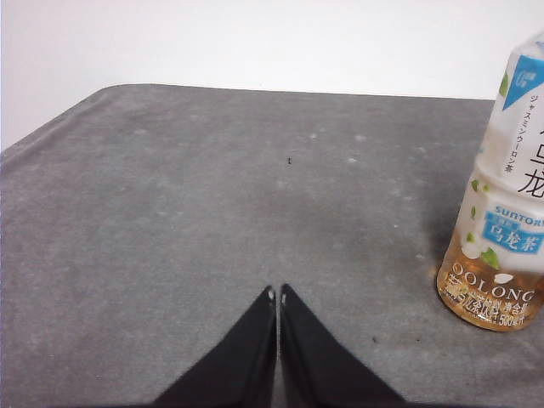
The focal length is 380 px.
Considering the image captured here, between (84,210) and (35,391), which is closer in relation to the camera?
(35,391)

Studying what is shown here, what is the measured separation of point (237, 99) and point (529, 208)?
0.510 meters

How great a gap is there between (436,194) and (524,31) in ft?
1.272

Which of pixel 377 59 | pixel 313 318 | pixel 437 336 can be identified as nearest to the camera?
pixel 313 318

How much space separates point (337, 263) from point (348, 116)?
13.30 inches

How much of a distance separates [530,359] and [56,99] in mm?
781

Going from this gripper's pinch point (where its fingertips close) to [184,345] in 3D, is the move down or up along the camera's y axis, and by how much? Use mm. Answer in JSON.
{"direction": "down", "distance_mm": 59}

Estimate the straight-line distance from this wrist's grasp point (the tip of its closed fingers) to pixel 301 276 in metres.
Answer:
0.176

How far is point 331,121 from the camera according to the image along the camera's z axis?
56.6 cm

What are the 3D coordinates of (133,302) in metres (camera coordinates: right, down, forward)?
(-0.102, 0.069, 0.272)

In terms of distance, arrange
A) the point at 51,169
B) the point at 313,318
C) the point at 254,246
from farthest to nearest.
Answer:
1. the point at 51,169
2. the point at 254,246
3. the point at 313,318

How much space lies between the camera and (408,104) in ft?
2.099

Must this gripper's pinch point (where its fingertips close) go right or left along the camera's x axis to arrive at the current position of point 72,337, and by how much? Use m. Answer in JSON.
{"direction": "left", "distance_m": 0.132}

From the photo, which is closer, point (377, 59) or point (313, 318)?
point (313, 318)

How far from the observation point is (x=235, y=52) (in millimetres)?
641

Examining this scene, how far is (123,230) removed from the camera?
33.9cm

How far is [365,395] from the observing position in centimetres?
6.8

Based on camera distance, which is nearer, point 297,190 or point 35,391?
point 35,391

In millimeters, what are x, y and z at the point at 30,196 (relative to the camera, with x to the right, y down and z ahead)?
(-243, -8, 380)

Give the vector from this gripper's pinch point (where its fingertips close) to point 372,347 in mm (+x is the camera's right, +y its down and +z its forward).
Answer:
(59, 61, 122)

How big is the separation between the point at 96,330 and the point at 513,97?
0.925ft

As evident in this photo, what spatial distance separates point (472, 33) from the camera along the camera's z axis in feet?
1.977

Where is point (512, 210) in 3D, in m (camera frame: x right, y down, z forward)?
(0.131, 0.003, 0.216)

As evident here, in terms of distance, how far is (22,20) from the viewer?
24.99 inches

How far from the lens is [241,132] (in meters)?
0.527

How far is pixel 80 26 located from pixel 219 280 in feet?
1.857

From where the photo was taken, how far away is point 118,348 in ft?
0.790
